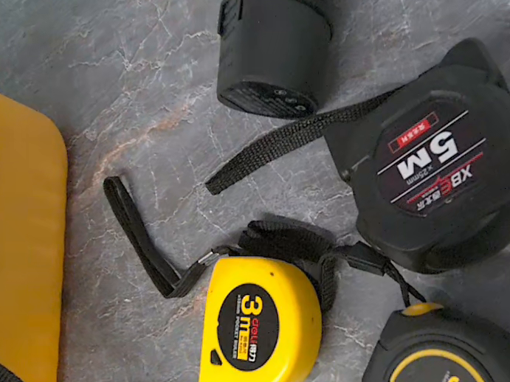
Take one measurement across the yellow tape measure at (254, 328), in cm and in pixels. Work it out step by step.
Real size ≈ 5.5 cm
Opposite edges: (203, 324), (320, 334)
Size in the image = √((320 - 203)² + (334 - 324)²) = 117 px
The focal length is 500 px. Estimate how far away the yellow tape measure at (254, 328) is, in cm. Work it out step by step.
Depth = focal length × real size / size in the image = 500 × 5.5 / 117 = 23.5 cm
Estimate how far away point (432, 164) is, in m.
0.173
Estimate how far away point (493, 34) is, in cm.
21.2
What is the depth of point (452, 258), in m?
0.172
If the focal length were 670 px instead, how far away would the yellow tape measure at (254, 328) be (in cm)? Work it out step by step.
Depth = focal length × real size / size in the image = 670 × 5.5 / 117 = 31.5 cm
